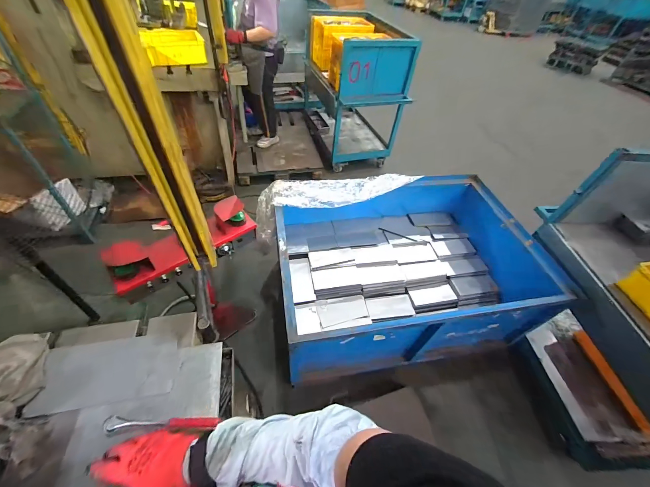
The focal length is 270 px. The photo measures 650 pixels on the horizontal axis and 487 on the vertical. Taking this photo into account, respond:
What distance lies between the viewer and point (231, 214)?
114.5 cm

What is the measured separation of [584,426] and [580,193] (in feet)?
3.749

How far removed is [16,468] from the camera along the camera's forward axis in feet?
1.492

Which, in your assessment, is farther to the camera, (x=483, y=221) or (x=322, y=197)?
(x=483, y=221)

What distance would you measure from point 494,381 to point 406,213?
1.100 m

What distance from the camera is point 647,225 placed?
1.435 metres

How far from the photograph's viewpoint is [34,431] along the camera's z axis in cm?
51.2

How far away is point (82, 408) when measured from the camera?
53.4cm

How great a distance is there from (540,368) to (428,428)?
722mm

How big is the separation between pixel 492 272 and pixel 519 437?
893mm

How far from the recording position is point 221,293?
5.609 ft

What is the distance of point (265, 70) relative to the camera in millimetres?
2308

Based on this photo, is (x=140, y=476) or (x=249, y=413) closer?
(x=140, y=476)

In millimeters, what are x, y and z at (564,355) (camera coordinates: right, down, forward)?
(1426, 666, 1632)

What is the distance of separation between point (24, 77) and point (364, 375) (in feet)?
8.635

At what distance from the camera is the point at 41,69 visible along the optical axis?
161.0cm

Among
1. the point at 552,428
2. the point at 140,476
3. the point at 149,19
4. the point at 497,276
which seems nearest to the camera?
the point at 140,476

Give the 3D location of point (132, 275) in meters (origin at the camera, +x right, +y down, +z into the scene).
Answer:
(-0.700, 0.118, 0.997)

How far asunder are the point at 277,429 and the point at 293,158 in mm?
2636

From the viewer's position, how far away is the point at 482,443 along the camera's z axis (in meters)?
1.443

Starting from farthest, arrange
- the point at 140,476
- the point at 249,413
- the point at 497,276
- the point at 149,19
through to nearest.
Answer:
the point at 149,19, the point at 497,276, the point at 249,413, the point at 140,476

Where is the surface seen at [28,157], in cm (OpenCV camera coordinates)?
(-158.3, -45.8, 146.1)

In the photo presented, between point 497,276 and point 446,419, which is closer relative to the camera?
point 446,419
